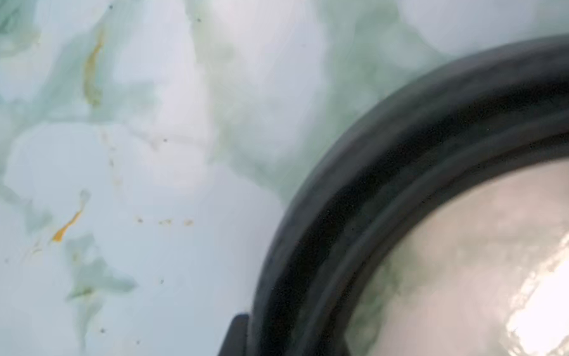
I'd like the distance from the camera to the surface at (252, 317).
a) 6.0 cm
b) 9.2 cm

b) 9.2 cm

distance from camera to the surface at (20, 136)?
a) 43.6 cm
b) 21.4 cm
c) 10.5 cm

c) 10.5 cm

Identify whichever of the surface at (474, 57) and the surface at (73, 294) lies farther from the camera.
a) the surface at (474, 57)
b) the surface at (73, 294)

b) the surface at (73, 294)

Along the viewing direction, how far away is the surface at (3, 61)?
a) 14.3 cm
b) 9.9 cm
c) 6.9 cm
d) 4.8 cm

b) 9.9 cm

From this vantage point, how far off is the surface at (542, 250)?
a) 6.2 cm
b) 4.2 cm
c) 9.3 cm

c) 9.3 cm

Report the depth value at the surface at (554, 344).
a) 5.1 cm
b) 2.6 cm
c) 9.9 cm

c) 9.9 cm

